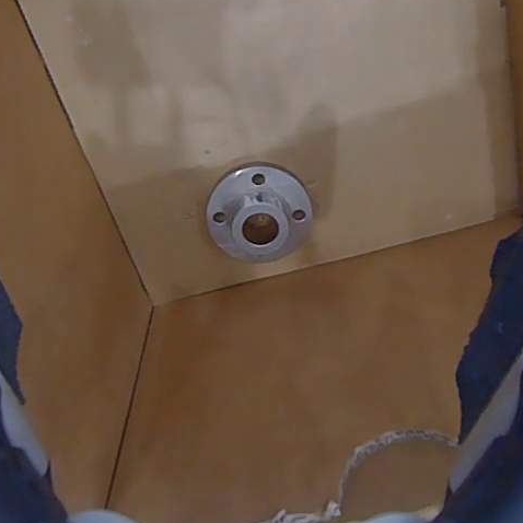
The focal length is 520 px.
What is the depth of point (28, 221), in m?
0.196
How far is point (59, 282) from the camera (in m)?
0.206
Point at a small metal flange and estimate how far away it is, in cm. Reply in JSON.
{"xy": [259, 208], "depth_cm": 26.4}
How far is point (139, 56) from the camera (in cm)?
24.6
